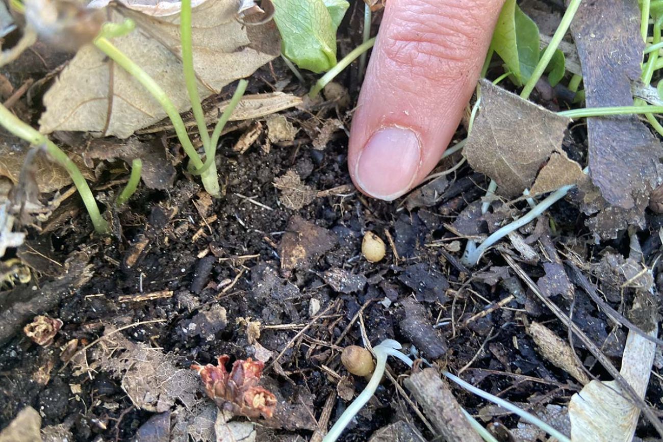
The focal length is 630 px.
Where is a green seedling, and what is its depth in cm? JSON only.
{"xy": [130, 182], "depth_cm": 10.7}
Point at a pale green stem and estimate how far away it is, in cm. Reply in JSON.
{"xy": [167, 107], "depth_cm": 10.1}
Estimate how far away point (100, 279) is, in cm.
11.2
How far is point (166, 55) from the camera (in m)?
0.107
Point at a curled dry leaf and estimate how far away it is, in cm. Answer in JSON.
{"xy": [518, 145], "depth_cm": 11.6}
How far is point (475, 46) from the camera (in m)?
0.123
